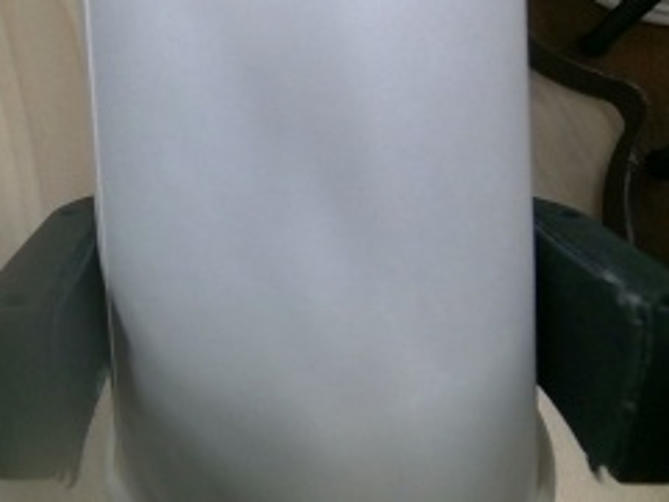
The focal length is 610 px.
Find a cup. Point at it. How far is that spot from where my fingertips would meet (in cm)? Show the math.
Where the fingertips would meet: at (304, 231), depth ~ 11.2 cm
Cup: at (315, 184), depth ~ 5.3 cm
Ahead = object depth - fingertip depth = 5.3 - 11.2 = -5.9 cm
Right of the fingertips ~ -0.4 cm
Down from the fingertips ~ -0.8 cm
Straight-line distance = sqrt(ahead**2 + right**2 + down**2) = sqrt((-5.9)**2 + (-0.4)**2 + (-0.8)**2) = 6.0 cm
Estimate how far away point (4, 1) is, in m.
0.184
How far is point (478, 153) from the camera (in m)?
0.057
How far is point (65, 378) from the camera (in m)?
0.064
